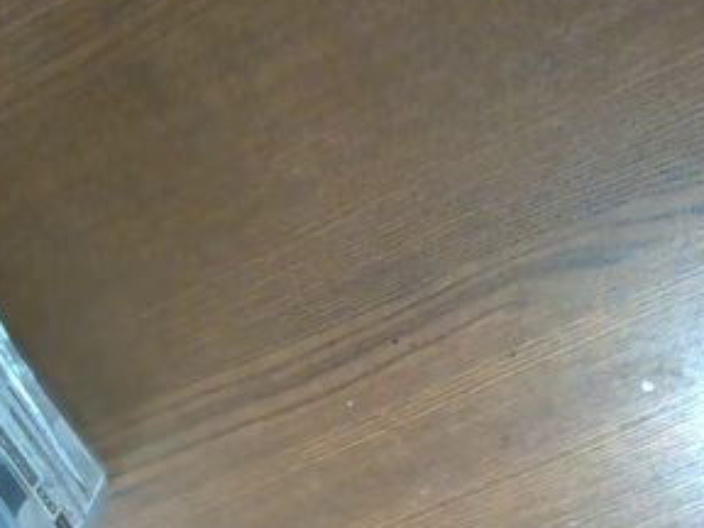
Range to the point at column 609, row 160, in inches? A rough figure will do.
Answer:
13in
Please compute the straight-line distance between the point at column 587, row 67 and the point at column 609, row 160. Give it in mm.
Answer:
40mm
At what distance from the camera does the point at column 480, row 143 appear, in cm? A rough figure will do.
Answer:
33cm
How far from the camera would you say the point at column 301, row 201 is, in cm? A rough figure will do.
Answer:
34cm
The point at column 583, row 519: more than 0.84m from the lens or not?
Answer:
no
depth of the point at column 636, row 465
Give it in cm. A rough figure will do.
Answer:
37cm
